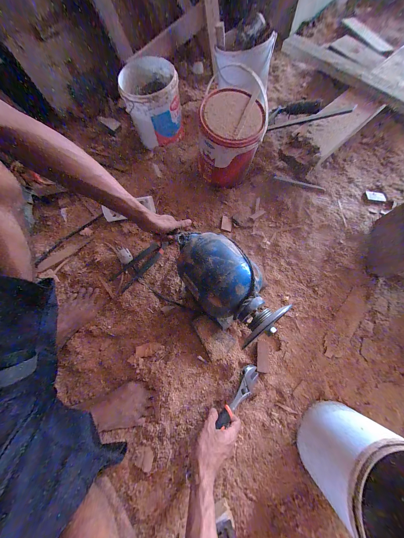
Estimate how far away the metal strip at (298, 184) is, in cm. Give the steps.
Opposite edges: (272, 176), (325, 191)
True size ≈ 18.6 cm
Size in the image = √((325 - 272)² + (191 - 176)²) = 55 px
Focal length ≈ 180 px
Depth = focal length · true size / size in the image = 180 · 18.6 / 55 = 60.9 cm
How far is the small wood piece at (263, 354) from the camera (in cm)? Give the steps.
Opposite edges: (263, 339), (262, 373)
True size ≈ 8.8 cm
Size in the image = √((263 - 262)² + (373 - 339)²) = 34 px
Depth = focal length · true size / size in the image = 180 · 8.8 / 34 = 46.6 cm
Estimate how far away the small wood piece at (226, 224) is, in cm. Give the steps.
Opposite edges: (226, 216), (226, 232)
True size ≈ 5.3 cm
Size in the image = 232 - 216 = 16 px
Depth = focal length · true size / size in the image = 180 · 5.3 / 16 = 59.6 cm
